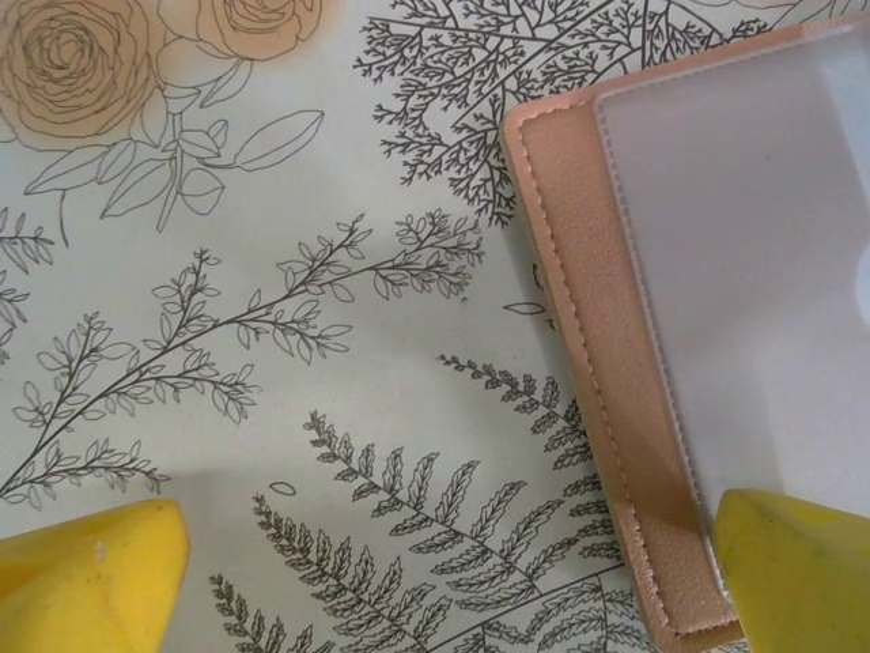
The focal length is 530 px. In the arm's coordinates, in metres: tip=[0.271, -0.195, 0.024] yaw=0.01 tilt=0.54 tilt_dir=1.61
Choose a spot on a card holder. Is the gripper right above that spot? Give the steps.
Card holder: pixel (693, 189)
Going straight down, the gripper lands at: (450, 507)
Gap right in the picture ≈ 0.049 m
Gap up in the picture ≈ 0.062 m
Picture right, in the arm's axes = (cos(yaw), sin(yaw)) = (cos(0.01), sin(0.01)) = (1.000, 0.010)
Picture up, in the arm's axes = (-sin(yaw), cos(yaw)) = (-0.010, 1.000)
Move = gap right × picture right + gap up × picture up = 0.049 × (1.000, 0.010) + 0.062 × (-0.010, 1.000) = (0.048, 0.062) m
Target = tip + move = (0.271, -0.195) + (0.048, 0.062) = (0.319, -0.133) m
Distance to move = √(0.048² + 0.062²) = 0.078 m
Lined up (within 0.02 m)? 0.078 ≥ 0.02, so no
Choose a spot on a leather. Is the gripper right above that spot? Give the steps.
Leather: pixel (553, 146)
Going straight down, the gripper lands at: (450, 507)
Gap right in the picture ≈ 0.021 m
Gap up in the picture ≈ 0.070 m
Picture right, in the arm's axes = (cos(yaw), sin(yaw)) = (cos(0.01), sin(0.01)) = (1.000, 0.010)
Picture up, in the arm's axes = (-sin(yaw), cos(yaw)) = (-0.010, 1.000)
Move = gap right × picture right + gap up × picture up = 0.021 × (1.000, 0.010) + 0.070 × (-0.010, 1.000) = (0.020, 0.070) m
Target = tip + move = (0.271, -0.195) + (0.020, 0.070) = (0.291, -0.125) m
Distance to move = √(0.020² + 0.070²) = 0.073 m
Lined up (within 0.02 m)? 0.073 ≥ 0.02, so no
